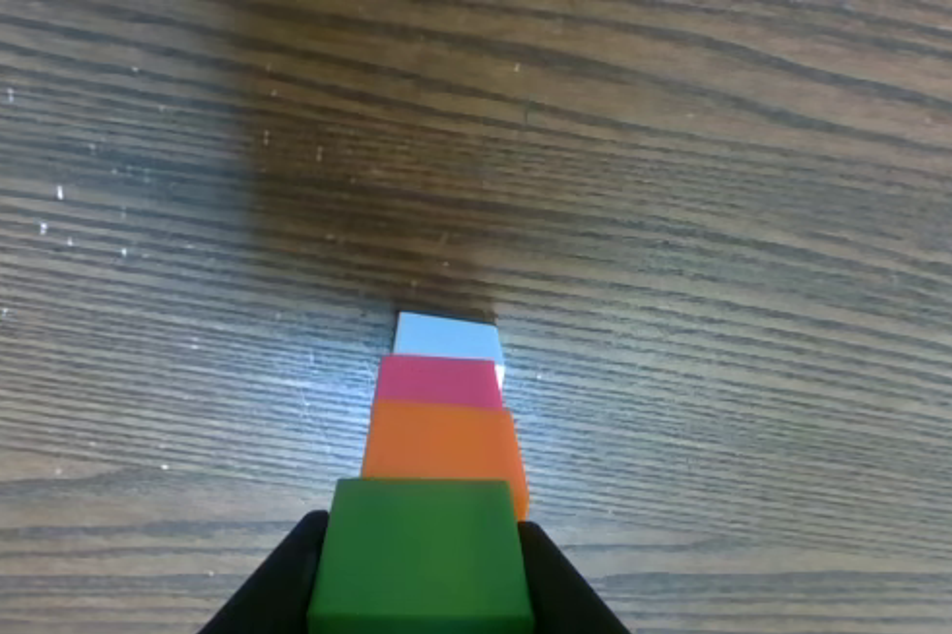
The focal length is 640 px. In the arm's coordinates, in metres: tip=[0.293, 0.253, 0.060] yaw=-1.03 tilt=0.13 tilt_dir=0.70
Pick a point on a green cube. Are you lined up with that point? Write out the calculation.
Green cube: at (421, 578)
Spot straight below the gripper: (420, 550)
Gap right in the picture ≈ 0.000 m
Gap up in the picture ≈ 0.010 m (measured in the arm's xy plane; from this camera angle, the point appears below the landing spot)
Picture right, in the arm's axes = (cos(yaw), sin(yaw)) = (cos(-1.03), sin(-1.03)) = (0.515, -0.857)
Picture up, in the arm's axes = (-sin(yaw), cos(yaw)) = (0.857, 0.515)
Move = gap right × picture right + gap up × picture up = 0.000 × (0.515, -0.857) + 0.010 × (0.857, 0.515) = (0.009, 0.005) m
New position = tip + move = (0.293, 0.253) + (0.009, 0.005) = (0.302, 0.258) m
Length of the move = √(0.009² + 0.005²) = 0.010 m
Lined up (within 0.02 m)? 0.010 < 0.02, so yes
